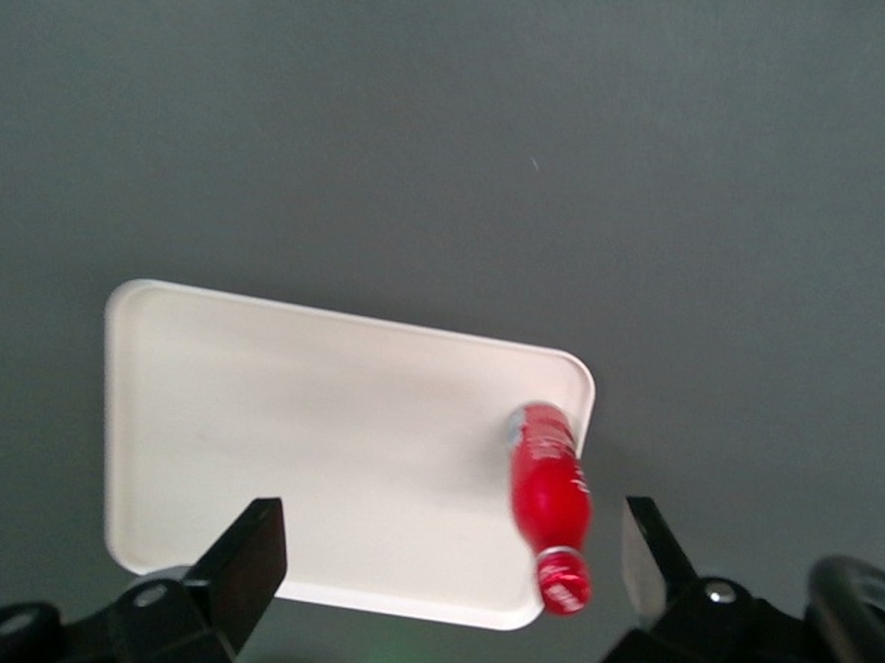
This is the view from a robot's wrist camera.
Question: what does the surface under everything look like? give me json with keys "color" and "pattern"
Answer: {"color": "dark grey", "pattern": "plain"}

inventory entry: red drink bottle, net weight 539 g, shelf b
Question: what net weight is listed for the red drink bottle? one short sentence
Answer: the listed net weight is 539 g.

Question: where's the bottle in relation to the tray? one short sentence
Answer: the bottle is lying on one end of the tray, with its cap sticking out over the edge.

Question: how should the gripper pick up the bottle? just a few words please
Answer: gently, around its middle

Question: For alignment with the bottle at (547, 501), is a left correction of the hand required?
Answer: No.

